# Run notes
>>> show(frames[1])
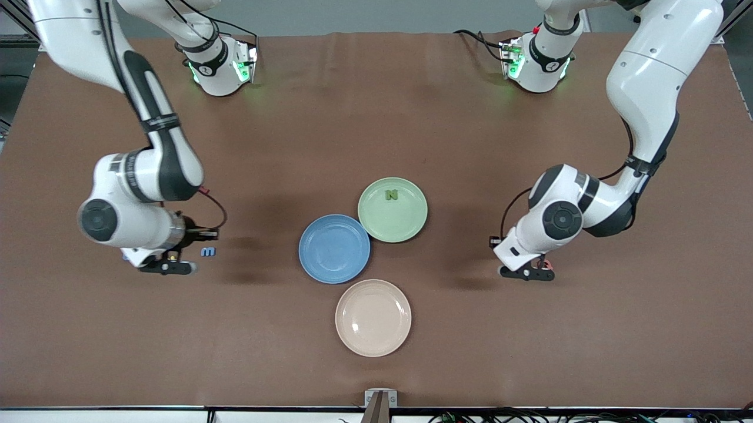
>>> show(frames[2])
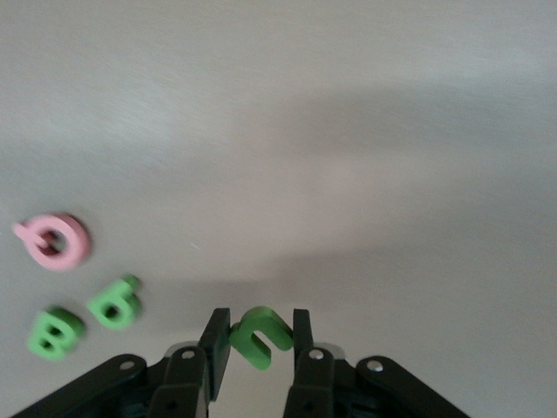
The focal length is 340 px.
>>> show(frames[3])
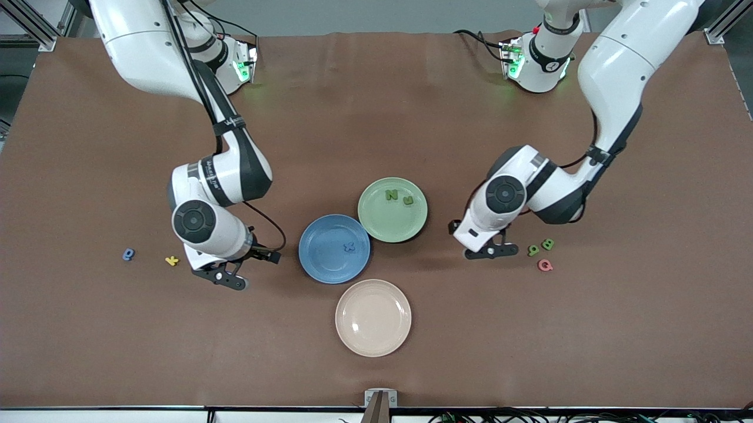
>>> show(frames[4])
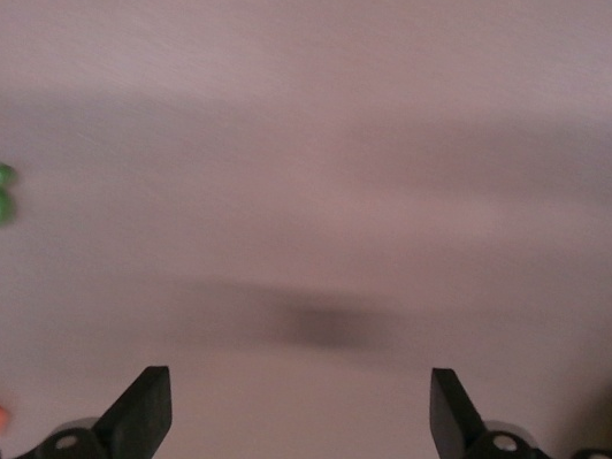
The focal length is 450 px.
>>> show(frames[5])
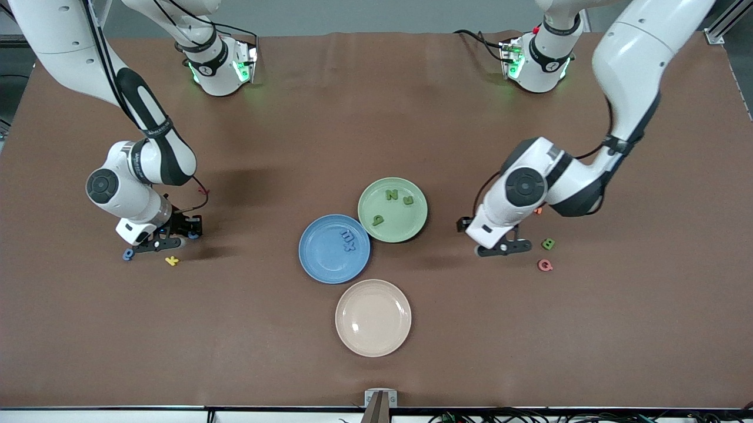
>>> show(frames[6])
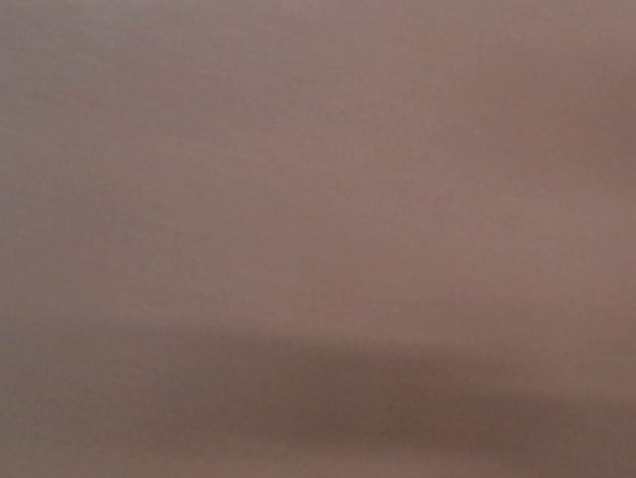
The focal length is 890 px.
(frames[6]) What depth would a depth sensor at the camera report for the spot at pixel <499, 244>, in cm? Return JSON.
{"answer_cm": 22.0}
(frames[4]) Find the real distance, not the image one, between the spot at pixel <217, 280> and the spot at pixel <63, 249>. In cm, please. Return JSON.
{"answer_cm": 7.8}
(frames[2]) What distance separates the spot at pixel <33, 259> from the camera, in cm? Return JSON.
{"answer_cm": 20.3}
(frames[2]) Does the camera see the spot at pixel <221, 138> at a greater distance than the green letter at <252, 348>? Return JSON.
{"answer": true}
